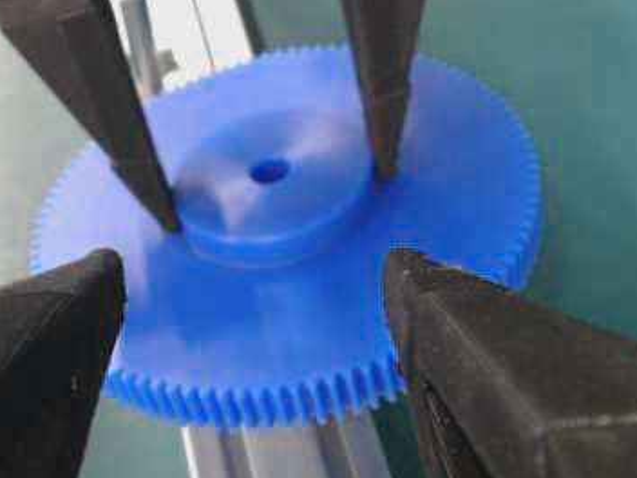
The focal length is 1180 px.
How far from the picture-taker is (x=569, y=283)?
0.409m

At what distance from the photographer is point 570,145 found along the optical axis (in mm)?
450

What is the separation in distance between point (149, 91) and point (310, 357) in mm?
260

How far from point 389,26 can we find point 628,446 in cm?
19.1

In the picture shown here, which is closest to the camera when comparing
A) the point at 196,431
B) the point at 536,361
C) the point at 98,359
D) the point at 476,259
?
the point at 536,361

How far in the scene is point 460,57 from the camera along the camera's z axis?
1.579 feet

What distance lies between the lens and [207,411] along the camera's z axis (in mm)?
226

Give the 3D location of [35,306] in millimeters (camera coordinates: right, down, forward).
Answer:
(-23, 6, 96)

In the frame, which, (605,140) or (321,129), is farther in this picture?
(605,140)

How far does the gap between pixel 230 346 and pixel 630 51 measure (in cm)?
30.5

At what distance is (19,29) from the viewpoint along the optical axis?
9.35 inches

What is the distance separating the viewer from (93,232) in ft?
0.848

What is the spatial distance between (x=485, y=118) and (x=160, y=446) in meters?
0.169

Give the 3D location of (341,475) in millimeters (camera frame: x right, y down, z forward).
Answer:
(7, 71, 356)

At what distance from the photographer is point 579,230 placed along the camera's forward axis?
16.66 inches

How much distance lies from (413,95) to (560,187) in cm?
17.2

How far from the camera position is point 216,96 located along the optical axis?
283 millimetres

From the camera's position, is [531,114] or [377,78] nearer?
[377,78]

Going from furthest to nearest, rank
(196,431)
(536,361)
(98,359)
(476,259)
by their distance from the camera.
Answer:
(196,431)
(476,259)
(98,359)
(536,361)

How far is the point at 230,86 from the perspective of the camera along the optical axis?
0.942 feet

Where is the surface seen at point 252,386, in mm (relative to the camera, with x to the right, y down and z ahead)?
(-12, 28, 222)

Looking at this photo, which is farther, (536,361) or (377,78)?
(377,78)

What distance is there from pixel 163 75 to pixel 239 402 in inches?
10.66
